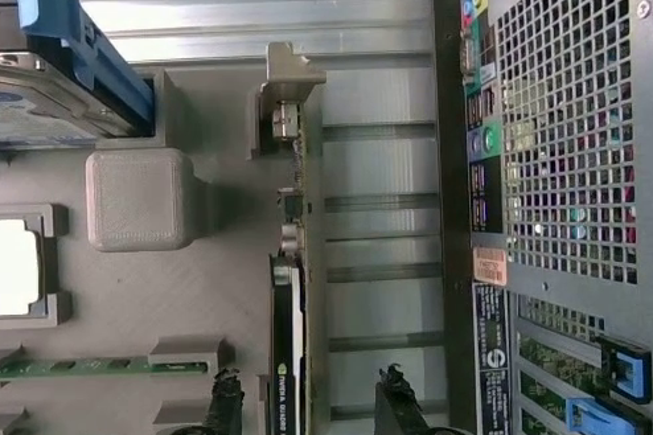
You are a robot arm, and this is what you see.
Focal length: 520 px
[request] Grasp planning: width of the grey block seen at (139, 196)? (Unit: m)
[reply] Around 0.028m across.
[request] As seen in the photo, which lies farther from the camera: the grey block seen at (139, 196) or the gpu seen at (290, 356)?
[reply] The gpu.
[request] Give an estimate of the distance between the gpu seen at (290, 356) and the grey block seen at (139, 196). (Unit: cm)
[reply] My estimate is 10.1cm.
